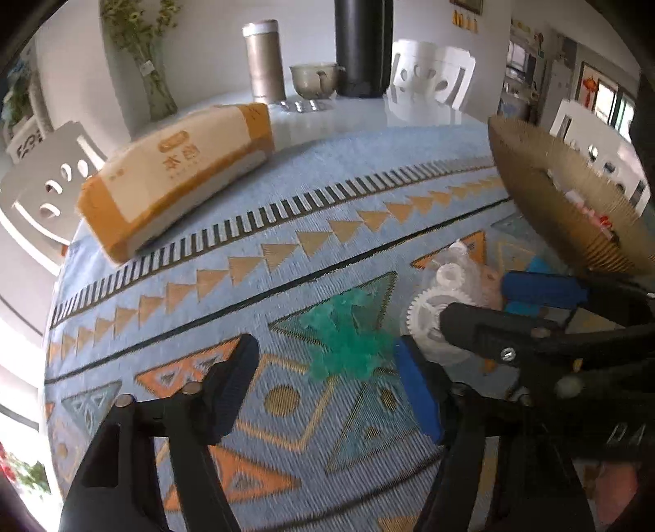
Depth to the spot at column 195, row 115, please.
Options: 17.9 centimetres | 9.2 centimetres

17.9 centimetres

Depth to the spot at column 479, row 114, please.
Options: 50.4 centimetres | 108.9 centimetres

108.9 centimetres

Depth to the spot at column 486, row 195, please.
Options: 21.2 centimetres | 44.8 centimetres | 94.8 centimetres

21.2 centimetres

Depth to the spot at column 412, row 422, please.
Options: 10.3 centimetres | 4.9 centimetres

10.3 centimetres

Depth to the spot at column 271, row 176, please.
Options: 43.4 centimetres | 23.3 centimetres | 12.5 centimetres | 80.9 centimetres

23.3 centimetres

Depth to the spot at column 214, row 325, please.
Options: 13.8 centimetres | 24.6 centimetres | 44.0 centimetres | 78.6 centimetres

13.8 centimetres

